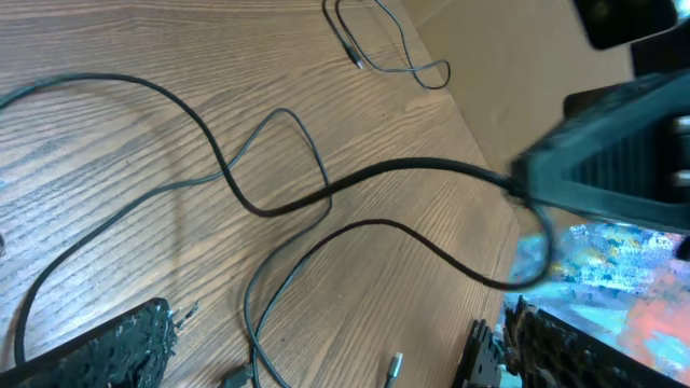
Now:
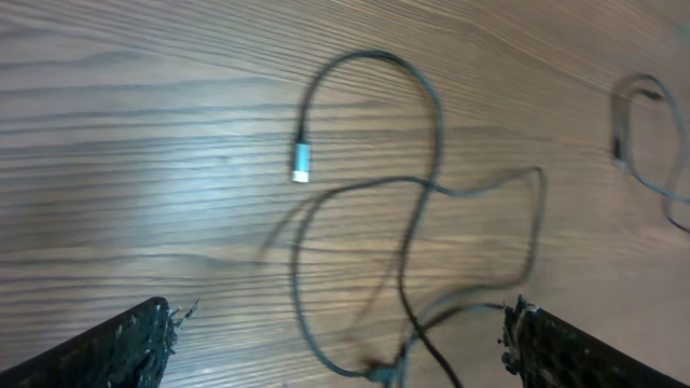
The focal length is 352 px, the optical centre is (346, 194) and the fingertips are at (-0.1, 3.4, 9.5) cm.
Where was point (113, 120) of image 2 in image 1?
out of view
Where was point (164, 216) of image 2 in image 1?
out of view
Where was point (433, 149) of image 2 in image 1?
[164, 149]
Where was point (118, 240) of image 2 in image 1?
out of view
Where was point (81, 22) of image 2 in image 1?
out of view
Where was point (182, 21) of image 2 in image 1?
out of view
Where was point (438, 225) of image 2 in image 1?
[217, 213]
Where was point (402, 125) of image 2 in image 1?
[110, 146]
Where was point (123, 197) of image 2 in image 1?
out of view
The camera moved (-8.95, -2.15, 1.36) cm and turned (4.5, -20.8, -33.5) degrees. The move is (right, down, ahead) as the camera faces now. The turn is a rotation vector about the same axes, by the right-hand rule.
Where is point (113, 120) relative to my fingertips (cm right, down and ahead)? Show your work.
Same point in image 1: out of view, so can't triangulate
Depth ≈ 20.7 cm
Right of the camera = (x - centre x) · depth / focal length = (113 - 346) · 20.7 / 352 = -13.7 cm
Down from the camera = (y - centre y) · depth / focal length = (120 - 194) · 20.7 / 352 = -4.4 cm
Offset = (right, down, depth) - fingertips = (-13.7, -4.4, 20.7) - (-0.1, 3.4, 9.5) = (-13.6, -7.8, 11.2) cm
Would the fingertips close on that exact spot? no
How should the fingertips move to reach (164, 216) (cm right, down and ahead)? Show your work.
Same point in image 1: out of view, so can't triangulate
Depth ≈ 22.1 cm
Right of the camera = (x - centre x) · depth / focal length = (164 - 346) · 22.1 / 352 = -11.4 cm
Down from the camera = (y - centre y) · depth / focal length = (216 - 194) · 22.1 / 352 = 1.4 cm
Offset = (right, down, depth) - fingertips = (-11.4, 1.4, 22.1) - (-0.1, 3.4, 9.5) = (-11.3, -2.0, 12.6) cm
Would the fingertips close on that exact spot? no
